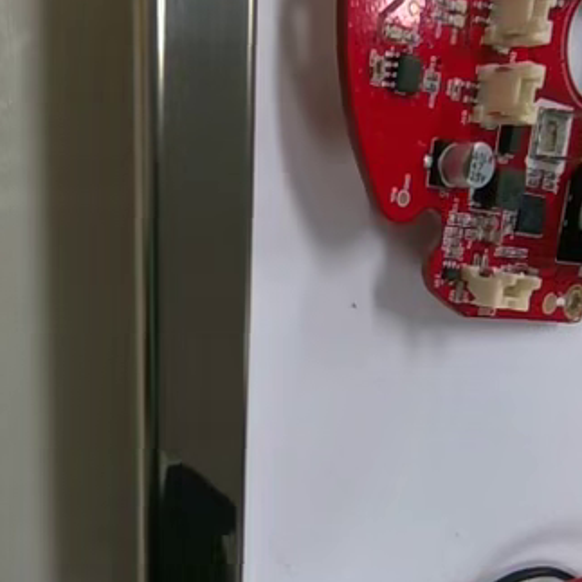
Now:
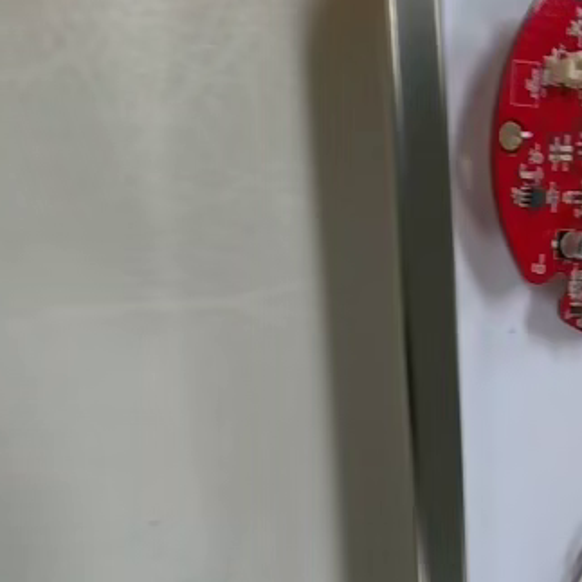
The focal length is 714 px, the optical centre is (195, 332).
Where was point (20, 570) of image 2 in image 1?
out of view
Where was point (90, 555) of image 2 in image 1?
out of view
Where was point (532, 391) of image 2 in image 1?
out of view
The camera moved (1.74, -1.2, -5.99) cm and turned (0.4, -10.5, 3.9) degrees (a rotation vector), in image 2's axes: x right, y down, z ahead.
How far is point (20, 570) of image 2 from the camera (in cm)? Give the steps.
In image 1: out of view, so can't triangulate
Depth ~ 16.3 cm
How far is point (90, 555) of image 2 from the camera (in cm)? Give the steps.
In image 1: out of view, so can't triangulate
Depth ~ 16.6 cm
